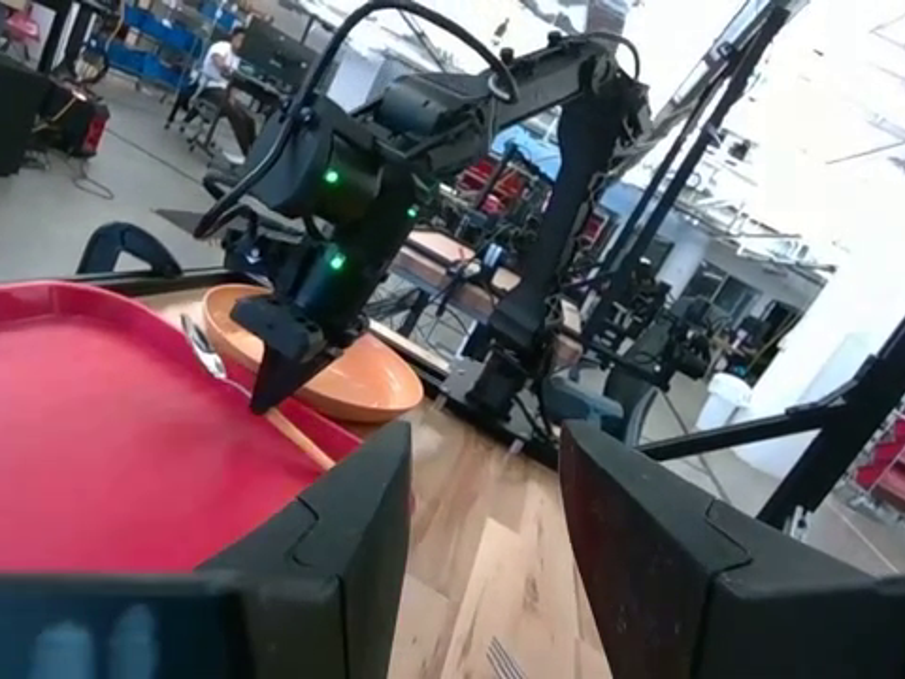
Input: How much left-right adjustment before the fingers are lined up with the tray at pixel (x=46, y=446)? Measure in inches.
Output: Left 9.6 inches
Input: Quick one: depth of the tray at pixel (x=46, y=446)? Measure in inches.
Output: Approximately 14.2 inches
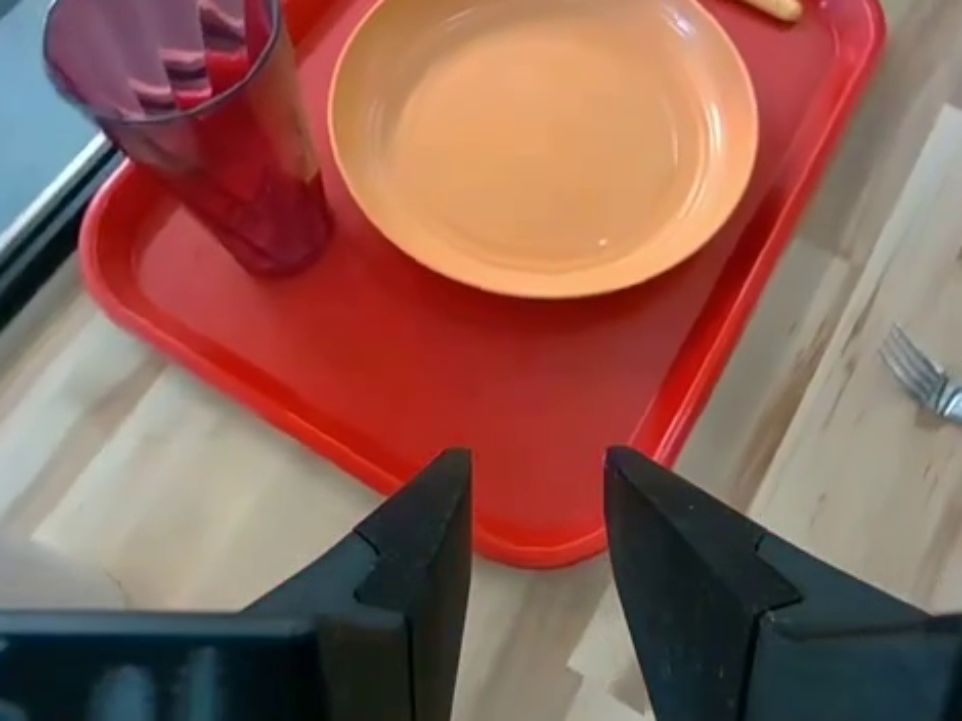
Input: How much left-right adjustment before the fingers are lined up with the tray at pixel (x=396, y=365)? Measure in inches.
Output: Left 2.4 inches
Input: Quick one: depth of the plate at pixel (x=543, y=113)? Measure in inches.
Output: Approximately 16.5 inches
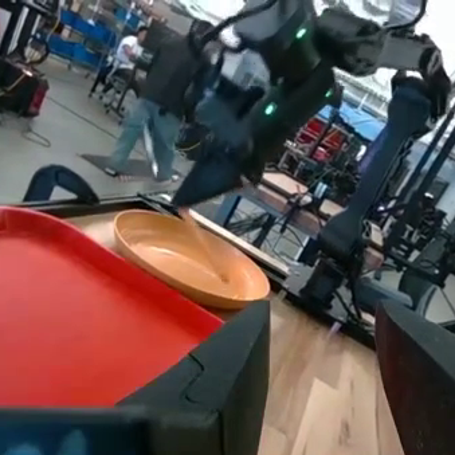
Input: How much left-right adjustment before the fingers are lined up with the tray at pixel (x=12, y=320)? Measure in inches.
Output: Left 9.8 inches
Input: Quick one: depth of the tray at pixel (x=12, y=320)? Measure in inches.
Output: Approximately 14.7 inches
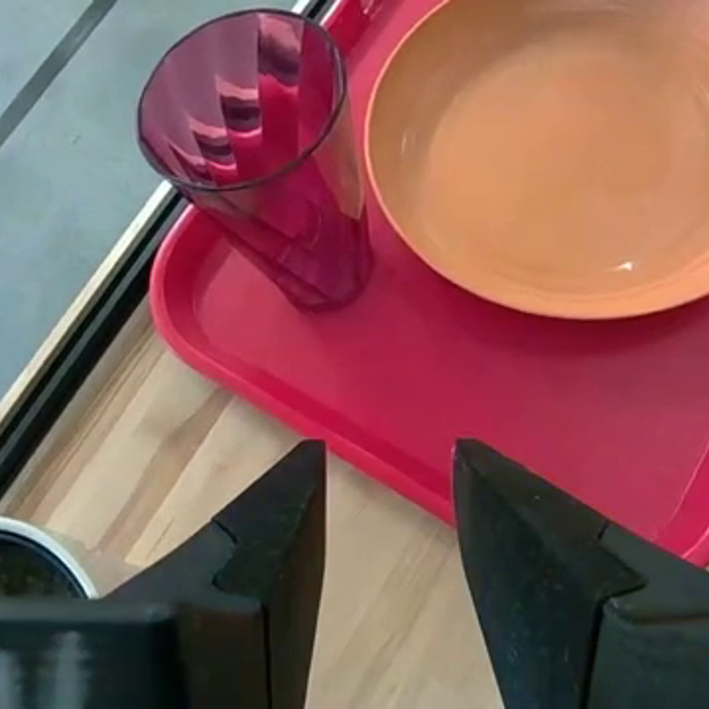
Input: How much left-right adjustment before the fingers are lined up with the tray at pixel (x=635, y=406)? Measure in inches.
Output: Right 5.8 inches
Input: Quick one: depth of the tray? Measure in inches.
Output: Approximately 13.3 inches
